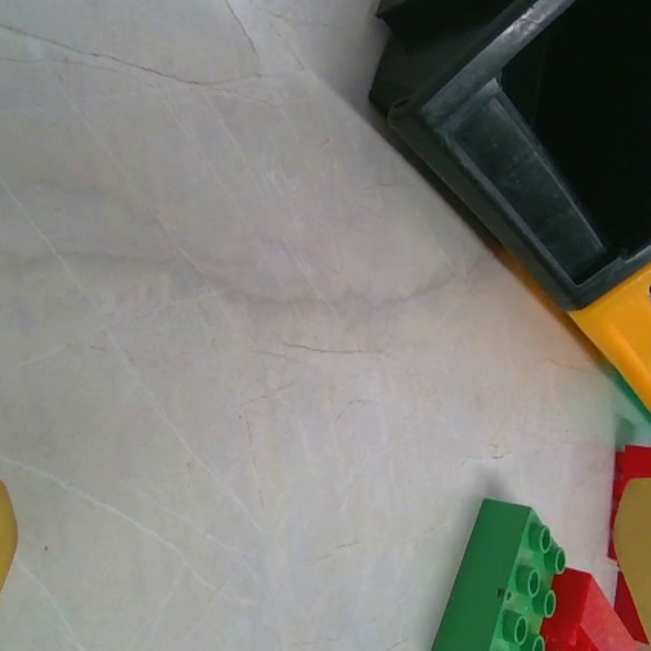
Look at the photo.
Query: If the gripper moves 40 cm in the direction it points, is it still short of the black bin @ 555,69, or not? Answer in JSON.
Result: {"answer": false}
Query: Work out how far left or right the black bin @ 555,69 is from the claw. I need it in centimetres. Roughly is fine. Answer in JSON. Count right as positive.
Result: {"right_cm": 12}
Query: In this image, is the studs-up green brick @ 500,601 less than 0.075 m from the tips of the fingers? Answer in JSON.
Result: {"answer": false}
